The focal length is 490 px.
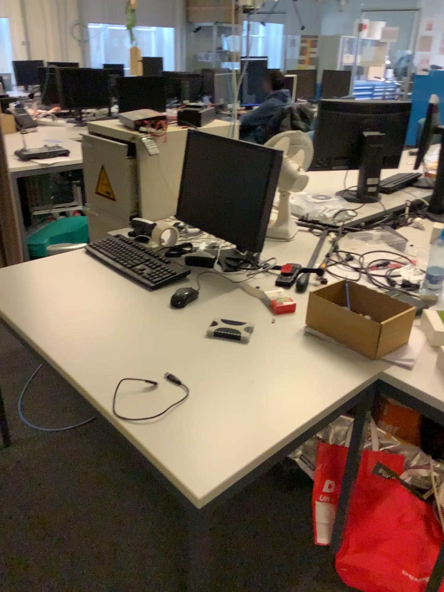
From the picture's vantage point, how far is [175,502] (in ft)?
5.56

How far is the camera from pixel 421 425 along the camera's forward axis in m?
1.74

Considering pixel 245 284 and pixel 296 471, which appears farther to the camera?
pixel 296 471

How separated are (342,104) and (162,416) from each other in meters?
2.11

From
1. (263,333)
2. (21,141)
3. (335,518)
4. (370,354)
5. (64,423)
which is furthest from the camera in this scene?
(21,141)

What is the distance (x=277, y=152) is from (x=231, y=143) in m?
0.26

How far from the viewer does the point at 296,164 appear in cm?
202

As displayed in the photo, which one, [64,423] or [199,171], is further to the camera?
[64,423]

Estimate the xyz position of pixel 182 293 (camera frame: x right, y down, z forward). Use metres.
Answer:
(-0.12, 0.01, 1.56)

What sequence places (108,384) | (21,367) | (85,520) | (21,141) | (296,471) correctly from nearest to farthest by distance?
(108,384) → (85,520) → (296,471) → (21,367) → (21,141)

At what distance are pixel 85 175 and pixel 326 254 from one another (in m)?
1.13

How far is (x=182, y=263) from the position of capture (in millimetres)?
1764

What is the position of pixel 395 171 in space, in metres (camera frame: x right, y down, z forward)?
(1.09, -0.74, 3.06)

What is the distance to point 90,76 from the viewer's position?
15.2 ft

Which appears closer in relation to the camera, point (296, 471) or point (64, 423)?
point (296, 471)

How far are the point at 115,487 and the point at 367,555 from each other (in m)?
0.88

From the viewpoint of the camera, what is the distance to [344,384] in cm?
117

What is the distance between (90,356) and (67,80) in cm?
413

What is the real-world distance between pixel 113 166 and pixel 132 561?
151 centimetres

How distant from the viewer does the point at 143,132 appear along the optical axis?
7.00 ft

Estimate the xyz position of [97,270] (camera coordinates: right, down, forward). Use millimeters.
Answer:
(-431, -66, 1701)

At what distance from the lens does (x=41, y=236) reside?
3461mm

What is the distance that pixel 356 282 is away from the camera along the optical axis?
169 centimetres
